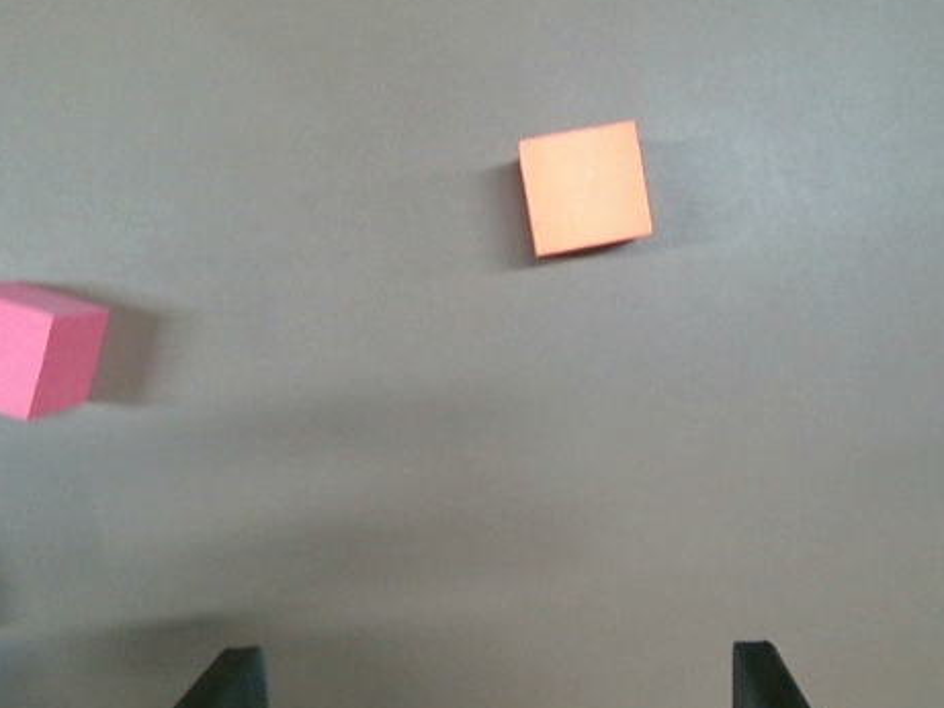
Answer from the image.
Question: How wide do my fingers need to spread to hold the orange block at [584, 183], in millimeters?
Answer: 62 mm

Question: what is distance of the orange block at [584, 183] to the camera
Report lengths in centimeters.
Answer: 41.2 cm

